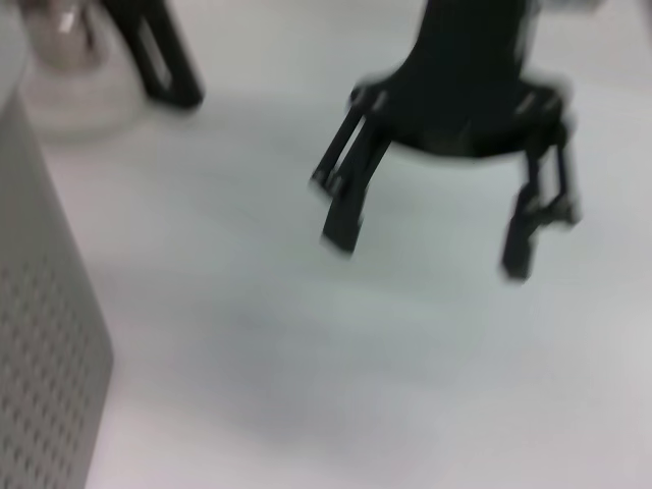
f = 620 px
Taking depth into account, the spot at (129, 83) and the spot at (634, 361) are 15.8in apart.
The distance between the lens and the bin wall at pixel (42, 357) is 9.1in.
Relative to the camera, the spot at (155, 157) is deeper than the spot at (634, 361) by 3.5in.
